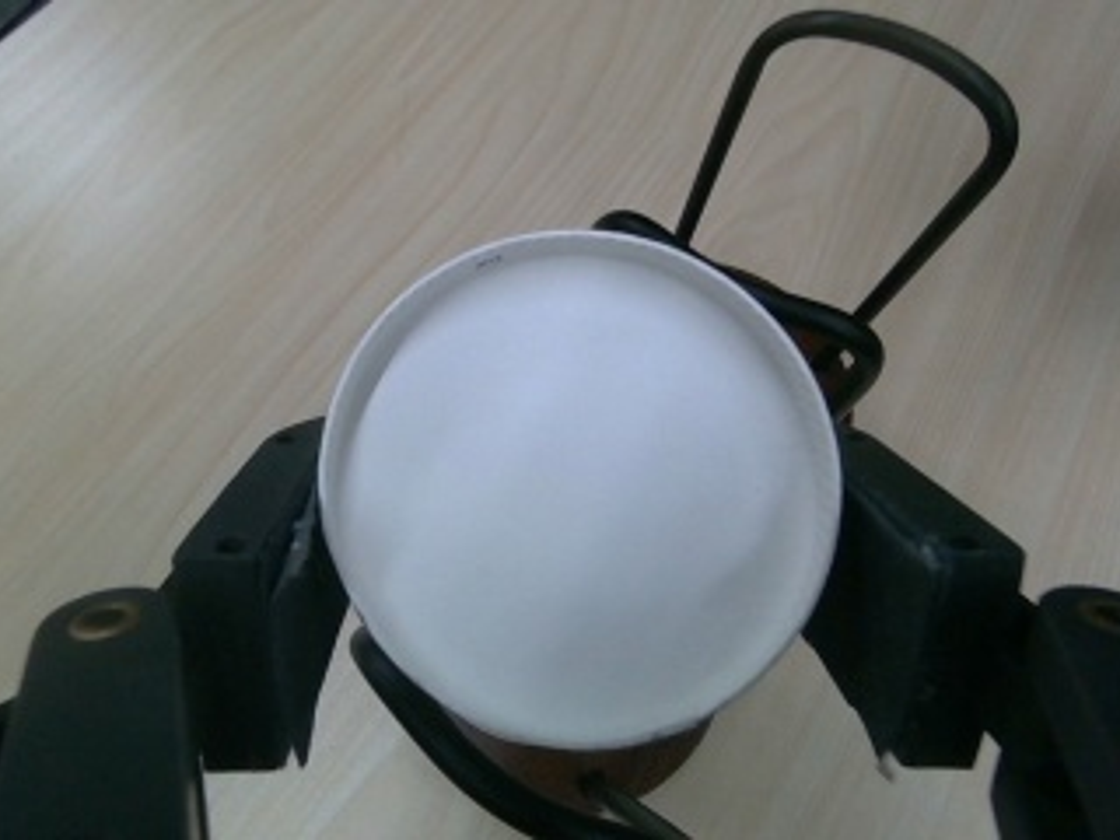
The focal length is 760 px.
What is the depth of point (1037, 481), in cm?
27.0
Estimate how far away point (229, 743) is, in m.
0.072
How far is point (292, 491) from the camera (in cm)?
8.1
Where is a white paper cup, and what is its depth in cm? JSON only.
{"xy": [579, 463], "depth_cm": 8.1}
